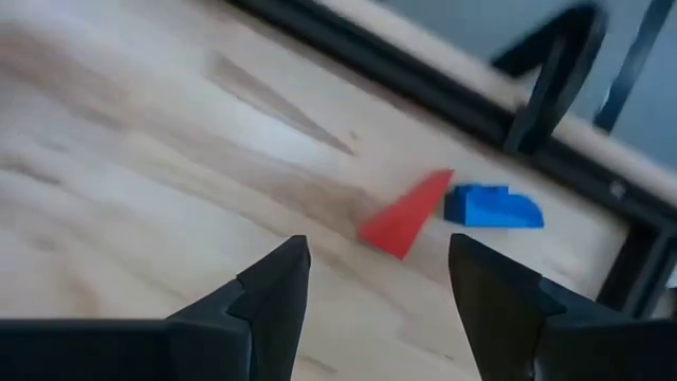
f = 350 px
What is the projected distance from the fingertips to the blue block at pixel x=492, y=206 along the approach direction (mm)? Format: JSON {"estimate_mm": 88}
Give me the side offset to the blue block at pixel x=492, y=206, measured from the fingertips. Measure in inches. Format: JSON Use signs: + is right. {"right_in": 3}
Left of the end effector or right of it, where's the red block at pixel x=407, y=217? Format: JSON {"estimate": "right"}
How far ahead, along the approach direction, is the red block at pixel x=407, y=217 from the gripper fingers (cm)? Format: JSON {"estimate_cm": 11}
